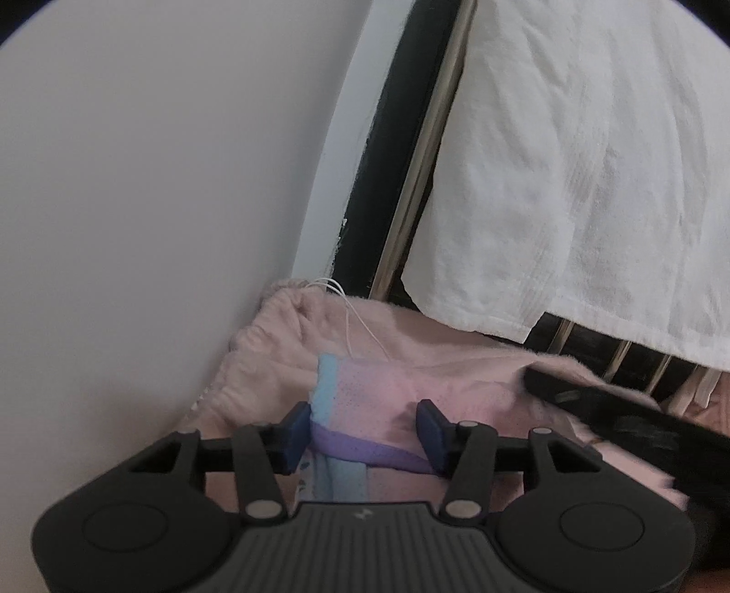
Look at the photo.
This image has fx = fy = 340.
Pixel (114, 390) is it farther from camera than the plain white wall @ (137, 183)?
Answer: Yes
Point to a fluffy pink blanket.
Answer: (269, 361)
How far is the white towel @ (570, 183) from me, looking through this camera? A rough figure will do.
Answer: 27 centimetres
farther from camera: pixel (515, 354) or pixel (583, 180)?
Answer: Pixel (515, 354)
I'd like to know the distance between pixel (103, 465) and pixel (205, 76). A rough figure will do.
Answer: 21 centimetres
